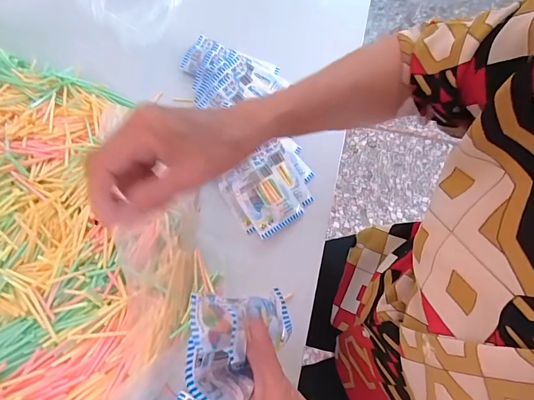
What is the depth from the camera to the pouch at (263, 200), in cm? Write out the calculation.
Edge pixels: (243, 163), (285, 226)
Physical size parallel to the image plane ≈ 9.3 cm
Apparent size = √((285 - 243)² + (226 - 163)²) = 76 px
Focal length ≈ 360 px
Distance = focal length · physical size / apparent size = 360 · 9.3 / 76 = 44.1 cm
